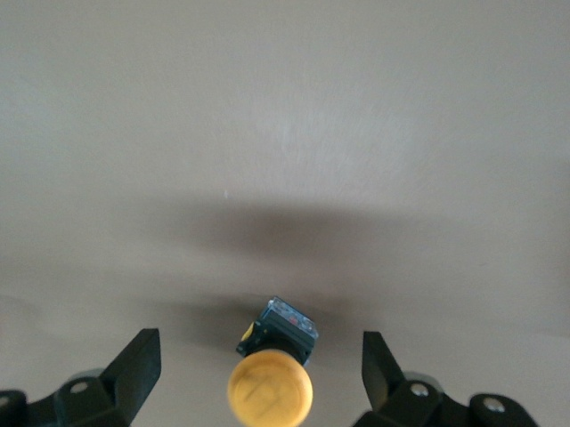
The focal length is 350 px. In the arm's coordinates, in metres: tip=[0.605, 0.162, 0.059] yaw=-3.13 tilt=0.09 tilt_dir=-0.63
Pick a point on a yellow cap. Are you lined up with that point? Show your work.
Yellow cap: pixel (270, 389)
Where the gripper would land: (272, 314)
Offset right in the image ≈ 0.004 m
Offset up in the image ≈ -0.018 m
Image right, in the arm's axes = (cos(yaw), sin(yaw)) = (cos(-3.13), sin(-3.13)) = (-1.000, -0.012)
Image up, in the arm's axes = (-sin(yaw), cos(yaw)) = (0.012, -1.000)
Move = offset right · image right + offset up · image up = 0.004 · (-1.000, -0.012) + (-0.018) · (0.012, -1.000) = (-0.004, 0.018) m
New position = tip + move = (0.605, 0.162) + (-0.004, 0.018) = (0.601, 0.180) m
Distance to move = √((-0.004)² + 0.018²) = 0.018 m
Lined up (within 0.02 m)? 0.018 < 0.02, so yes
